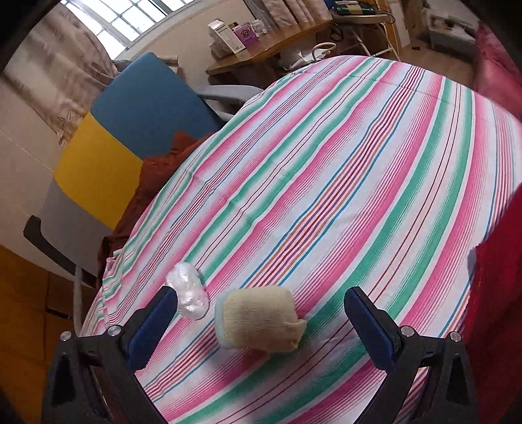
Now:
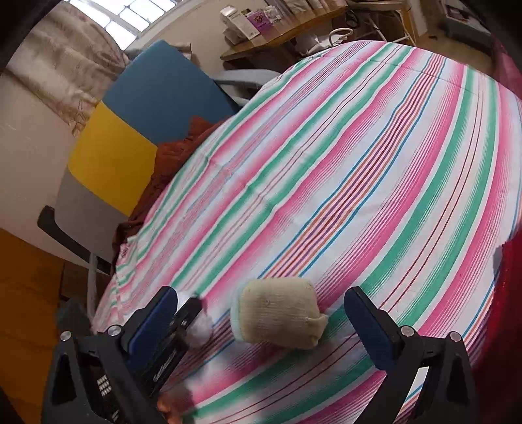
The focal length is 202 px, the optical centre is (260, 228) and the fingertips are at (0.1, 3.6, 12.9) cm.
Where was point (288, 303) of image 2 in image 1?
[268, 310]
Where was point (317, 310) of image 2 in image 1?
[295, 316]
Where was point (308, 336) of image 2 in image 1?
[288, 340]
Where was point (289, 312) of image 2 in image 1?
[270, 318]
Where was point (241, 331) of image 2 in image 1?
[225, 338]
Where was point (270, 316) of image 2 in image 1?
[252, 322]
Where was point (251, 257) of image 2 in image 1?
[232, 268]
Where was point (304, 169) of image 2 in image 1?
[282, 184]
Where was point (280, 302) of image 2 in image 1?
[261, 309]
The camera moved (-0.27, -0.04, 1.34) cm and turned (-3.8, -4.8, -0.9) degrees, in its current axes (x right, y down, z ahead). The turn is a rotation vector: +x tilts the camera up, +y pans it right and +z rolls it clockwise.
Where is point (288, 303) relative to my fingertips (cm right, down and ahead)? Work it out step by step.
In image 1: (268, 310)
Lens distortion: small
Corrected for the turn = (268, 310) rotated by (3.8, 4.8, 0.9) degrees = (283, 295)
Disparity in y = 295 - 303 = -8 px, too small to triangulate
Estimated depth ≈ 12.8 cm
Right of the camera ≈ 1.9 cm
Down from the camera ≈ 5.0 cm
From the fingertips = (right, down, depth) - fingertips = (1.9, 5.0, 12.8) - (0.1, 3.6, 12.9) = (1.8, 1.4, -0.1) cm
If I closed now, would that point be between the fingertips? maybe
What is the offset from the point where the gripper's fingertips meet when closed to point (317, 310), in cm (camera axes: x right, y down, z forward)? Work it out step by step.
In image 1: (295, 316)
Lens distortion: small
Corrected for the turn = (295, 316) rotated by (3.8, 4.8, 0.9) degrees = (310, 303)
Disparity in x = 310 - 317 = -7 px, too small to triangulate
Estimated depth ≈ 12.9 cm
Right of the camera ≈ 4.0 cm
Down from the camera ≈ 5.8 cm
From the fingertips = (right, down, depth) - fingertips = (4.0, 5.8, 12.9) - (0.1, 3.6, 12.9) = (3.9, 2.2, 0.0) cm
If I closed now, would that point be between the fingertips? no
